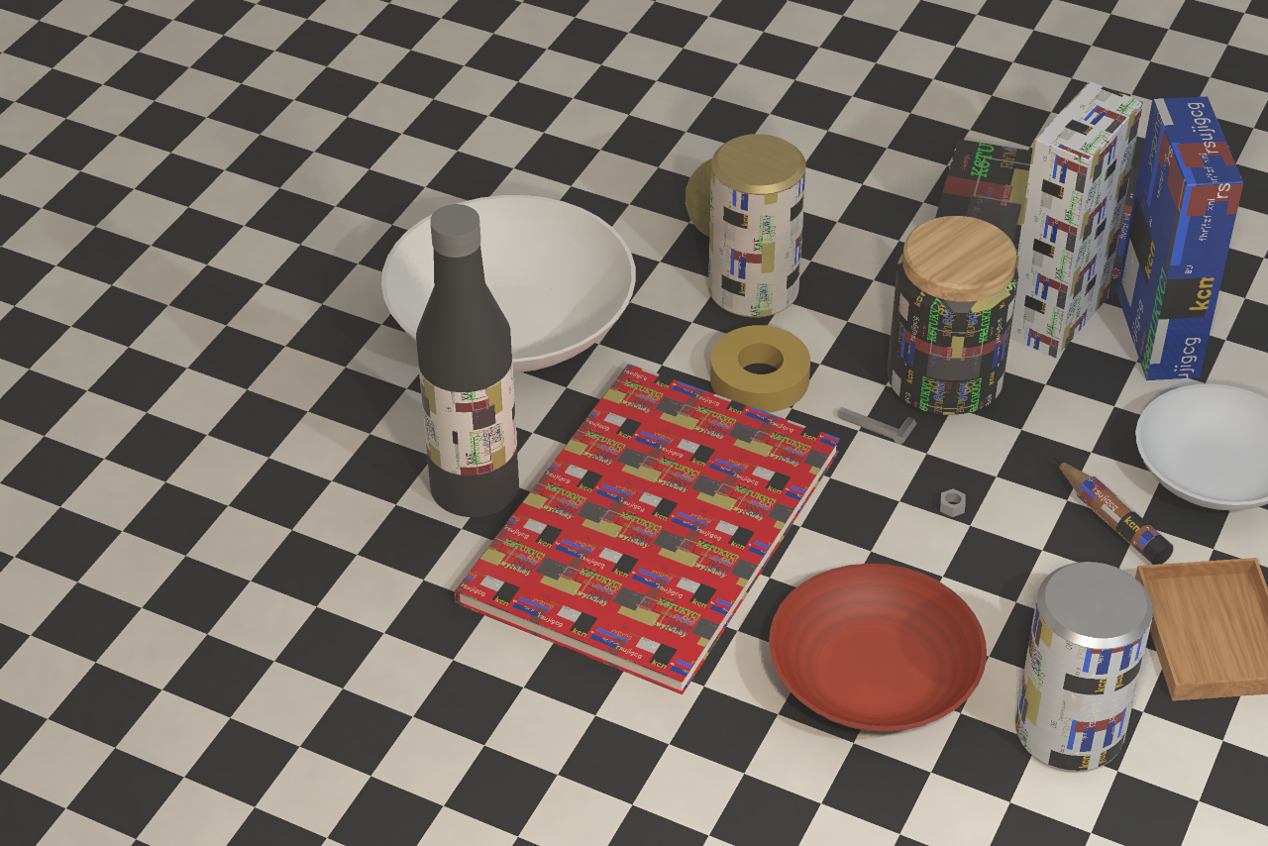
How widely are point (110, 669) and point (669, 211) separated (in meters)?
0.571

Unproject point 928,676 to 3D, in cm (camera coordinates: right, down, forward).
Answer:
(18.3, 15.7, 146.7)

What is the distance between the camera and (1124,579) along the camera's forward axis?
1.367 meters

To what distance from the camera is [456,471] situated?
1542mm

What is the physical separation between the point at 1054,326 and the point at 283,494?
0.548 metres

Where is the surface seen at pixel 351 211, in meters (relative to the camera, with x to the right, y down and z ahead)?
(-0.215, -0.161, 1.799)

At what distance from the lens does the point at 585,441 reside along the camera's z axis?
1.603m

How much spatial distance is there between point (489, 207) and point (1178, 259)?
497 mm

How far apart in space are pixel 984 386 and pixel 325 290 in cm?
48.6

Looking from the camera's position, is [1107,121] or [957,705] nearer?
[957,705]

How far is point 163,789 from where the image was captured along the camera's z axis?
4.638 ft

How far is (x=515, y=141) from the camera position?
1.860 m

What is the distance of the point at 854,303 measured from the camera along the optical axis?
1721mm

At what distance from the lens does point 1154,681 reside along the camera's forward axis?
1469mm

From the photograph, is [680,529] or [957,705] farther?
[680,529]

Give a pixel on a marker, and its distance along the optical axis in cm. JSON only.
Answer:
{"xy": [1117, 515], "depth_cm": 154.8}

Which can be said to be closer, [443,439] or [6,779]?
[6,779]

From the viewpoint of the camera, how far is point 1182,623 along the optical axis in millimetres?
1498
